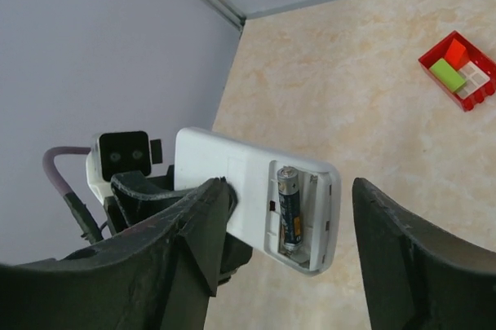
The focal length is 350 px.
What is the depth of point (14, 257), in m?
0.534
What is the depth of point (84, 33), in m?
0.608
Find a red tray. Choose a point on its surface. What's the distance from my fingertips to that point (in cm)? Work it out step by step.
Where the fingertips would meet: pixel (287, 185), depth ≈ 14.9 cm
Red tray: pixel (483, 61), depth ≈ 46.9 cm
Ahead = object depth − fingertip depth = 46.9 − 14.9 = 32.0 cm
Right of the fingertips ≈ 25.3 cm
Down from the fingertips ≈ -12.1 cm
Straight-line distance = √(ahead² + right² + down²) = √(32.0² + 25.3² + (-12.1)²) = 42.5 cm
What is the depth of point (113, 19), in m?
0.649
